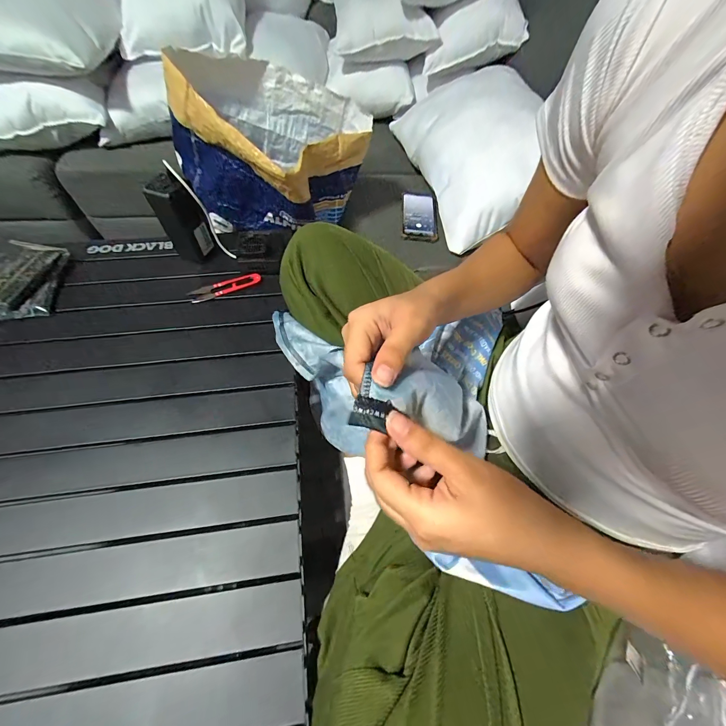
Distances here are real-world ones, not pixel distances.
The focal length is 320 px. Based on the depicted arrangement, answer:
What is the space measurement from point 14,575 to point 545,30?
149.3 centimetres

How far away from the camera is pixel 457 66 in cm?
82.9

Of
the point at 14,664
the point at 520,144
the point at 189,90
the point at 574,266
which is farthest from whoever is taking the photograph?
the point at 520,144

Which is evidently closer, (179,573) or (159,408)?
(179,573)

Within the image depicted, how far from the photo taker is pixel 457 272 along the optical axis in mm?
328

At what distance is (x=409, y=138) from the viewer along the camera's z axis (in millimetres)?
792

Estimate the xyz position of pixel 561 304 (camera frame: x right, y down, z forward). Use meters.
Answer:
(0.154, -0.045, 0.251)

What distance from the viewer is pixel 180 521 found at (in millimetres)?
375

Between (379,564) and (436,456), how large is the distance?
20.8 cm

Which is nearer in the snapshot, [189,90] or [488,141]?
[189,90]

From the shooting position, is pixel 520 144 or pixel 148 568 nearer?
pixel 148 568

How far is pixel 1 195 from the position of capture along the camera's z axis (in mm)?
848

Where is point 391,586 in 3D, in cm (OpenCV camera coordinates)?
(2.6, 20.0, 29.0)

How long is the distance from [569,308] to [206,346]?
46.9cm

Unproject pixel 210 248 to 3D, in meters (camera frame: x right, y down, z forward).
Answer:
(-0.277, -0.208, 0.586)

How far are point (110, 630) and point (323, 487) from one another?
0.460 metres

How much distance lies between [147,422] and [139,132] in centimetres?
82.3

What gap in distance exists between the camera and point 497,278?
354 mm

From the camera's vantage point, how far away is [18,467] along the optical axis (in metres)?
0.397

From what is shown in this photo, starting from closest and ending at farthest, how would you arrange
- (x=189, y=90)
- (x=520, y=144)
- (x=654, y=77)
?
(x=654, y=77) < (x=189, y=90) < (x=520, y=144)

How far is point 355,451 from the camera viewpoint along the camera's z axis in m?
0.451

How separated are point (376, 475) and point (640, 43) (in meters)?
0.276

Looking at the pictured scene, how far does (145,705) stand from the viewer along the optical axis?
0.293 m
